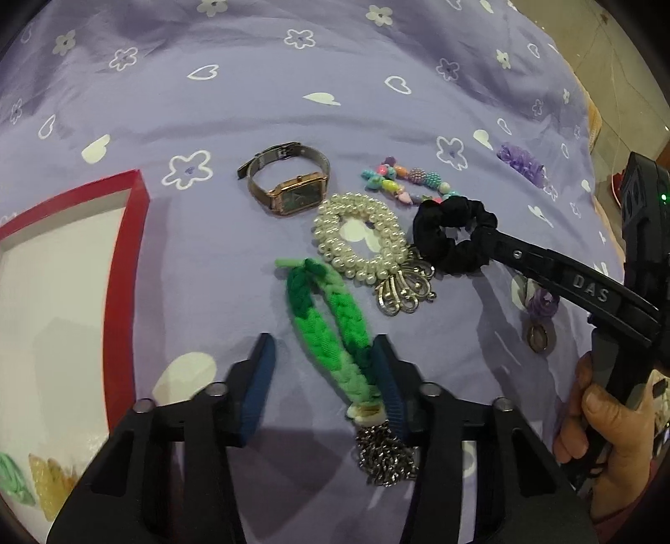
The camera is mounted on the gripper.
Please report the distance between the lens and the watch near (293, 188).
[A] 14.9 cm [B] 30.5 cm
A
Of the red-rimmed white tray near (125, 268) and point (493, 238), which lies nearer to the camera?
[A] point (493, 238) [B] the red-rimmed white tray near (125, 268)
B
How much more distant than point (383, 329) is point (524, 160)?
[A] 10.3 cm [B] 16.6 cm
A
The watch near (293, 188) is how far from point (173, 378)?
[A] 6.7 cm [B] 12.4 cm [C] 23.0 cm [D] 3.6 cm
B
